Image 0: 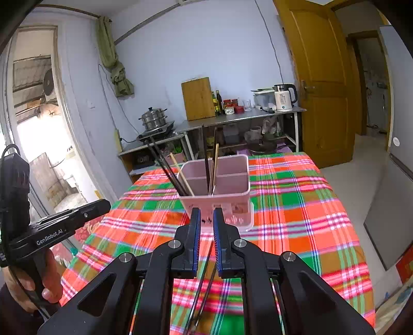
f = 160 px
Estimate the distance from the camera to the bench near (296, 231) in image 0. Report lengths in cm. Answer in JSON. {"value_cm": 27.9}
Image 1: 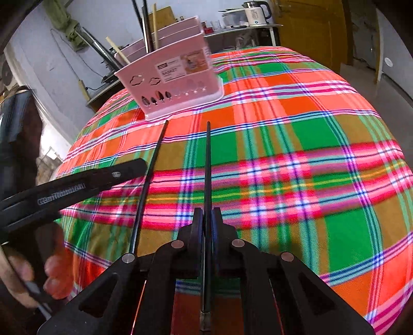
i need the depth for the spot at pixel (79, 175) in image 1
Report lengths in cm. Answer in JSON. {"value_cm": 7.3}
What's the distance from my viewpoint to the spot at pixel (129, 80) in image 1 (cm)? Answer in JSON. {"value_cm": 19.6}
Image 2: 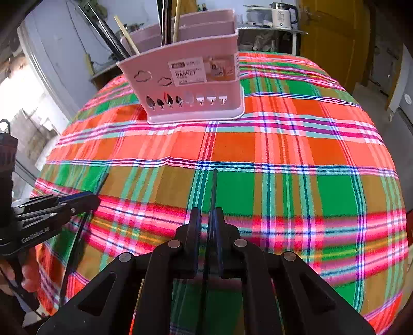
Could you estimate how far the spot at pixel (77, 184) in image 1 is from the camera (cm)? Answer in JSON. {"value_cm": 6.9}
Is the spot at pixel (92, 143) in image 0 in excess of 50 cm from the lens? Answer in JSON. {"value": true}
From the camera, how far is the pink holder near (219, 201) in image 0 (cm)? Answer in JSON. {"value_cm": 30.2}
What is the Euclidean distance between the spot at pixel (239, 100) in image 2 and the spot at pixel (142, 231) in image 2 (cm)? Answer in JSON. {"value_cm": 18.7}
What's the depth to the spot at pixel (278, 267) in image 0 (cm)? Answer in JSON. {"value_cm": 6.2}
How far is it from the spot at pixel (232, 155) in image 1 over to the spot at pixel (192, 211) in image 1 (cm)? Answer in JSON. {"value_cm": 6.8}
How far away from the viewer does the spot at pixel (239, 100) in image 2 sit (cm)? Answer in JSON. {"value_cm": 18.5}
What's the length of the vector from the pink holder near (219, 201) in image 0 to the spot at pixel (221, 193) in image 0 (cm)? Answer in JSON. {"value_cm": 4.4}
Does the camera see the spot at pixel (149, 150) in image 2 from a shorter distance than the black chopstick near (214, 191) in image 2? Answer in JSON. {"value": false}
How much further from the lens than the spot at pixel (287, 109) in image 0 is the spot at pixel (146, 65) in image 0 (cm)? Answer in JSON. {"value_cm": 27.7}
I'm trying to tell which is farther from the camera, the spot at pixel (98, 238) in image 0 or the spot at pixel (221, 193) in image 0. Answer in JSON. {"value": "spot at pixel (98, 238) in image 0"}
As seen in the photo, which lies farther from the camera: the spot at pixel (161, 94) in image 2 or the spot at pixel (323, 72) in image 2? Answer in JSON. {"value": "spot at pixel (323, 72) in image 2"}
